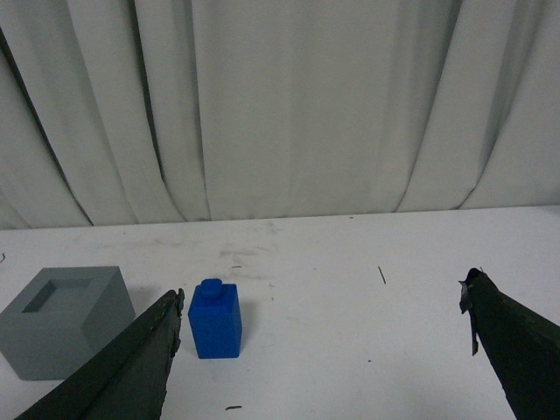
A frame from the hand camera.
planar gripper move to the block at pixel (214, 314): 73 mm to the left and 189 mm down
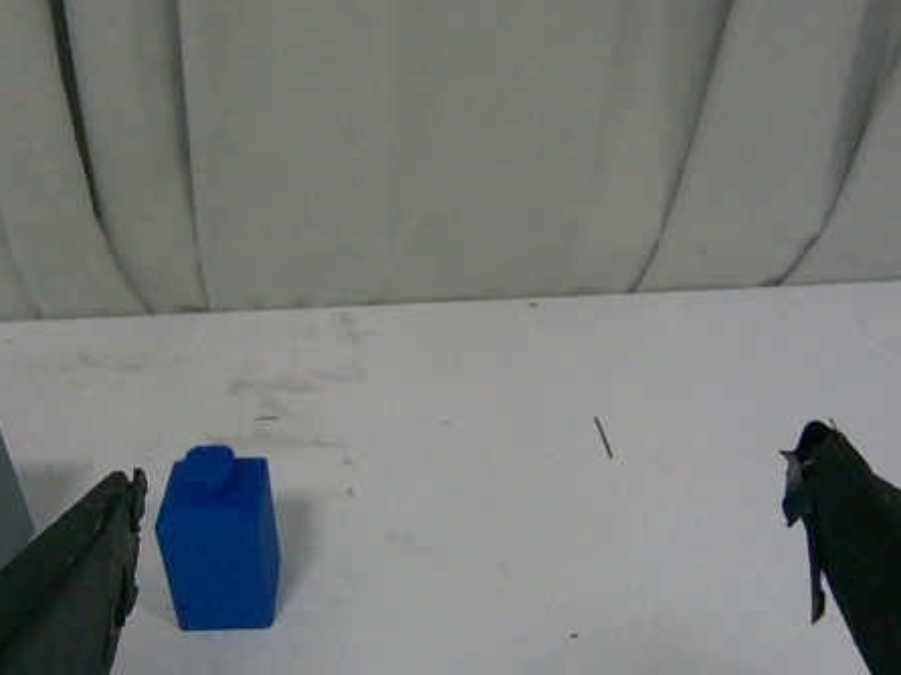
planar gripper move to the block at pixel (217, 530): 73 mm to the left and 190 mm down
